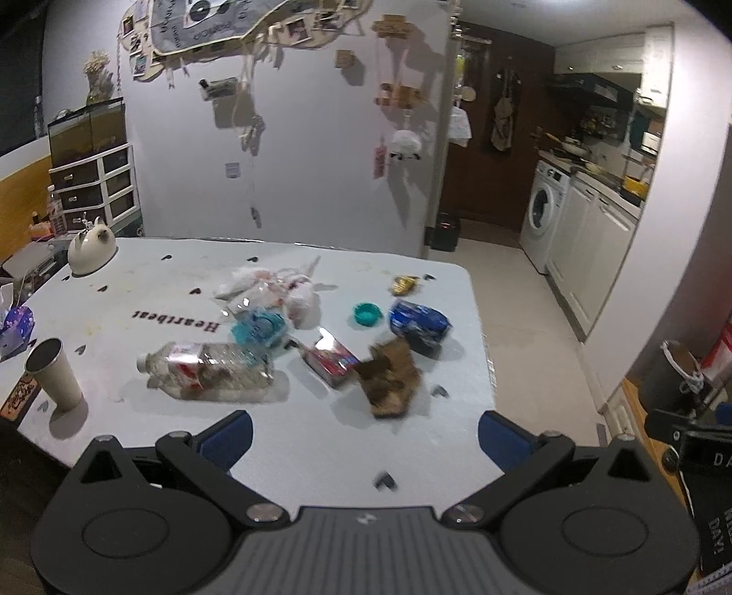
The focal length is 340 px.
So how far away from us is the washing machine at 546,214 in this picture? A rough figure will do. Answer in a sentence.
The washing machine at 546,214 appears at a camera distance of 2218 millimetres.
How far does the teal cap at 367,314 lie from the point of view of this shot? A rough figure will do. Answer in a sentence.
From the viewpoint of this photo, the teal cap at 367,314 is 641 millimetres away.
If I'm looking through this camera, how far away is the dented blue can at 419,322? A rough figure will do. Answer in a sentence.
The dented blue can at 419,322 sits 551 millimetres from the camera.
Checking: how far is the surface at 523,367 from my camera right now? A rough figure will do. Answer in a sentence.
The range from the camera to the surface at 523,367 is 1632 millimetres.
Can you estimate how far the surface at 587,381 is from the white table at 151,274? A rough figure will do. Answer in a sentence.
The surface at 587,381 lies at a distance from the white table at 151,274 of about 1980 millimetres.
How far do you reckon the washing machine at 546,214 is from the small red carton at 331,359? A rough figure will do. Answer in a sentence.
The 3D distance between the washing machine at 546,214 and the small red carton at 331,359 comes to 2424 millimetres.
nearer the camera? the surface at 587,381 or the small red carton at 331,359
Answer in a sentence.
Of the surface at 587,381 and the small red carton at 331,359, the lower depth value goes to the small red carton at 331,359.
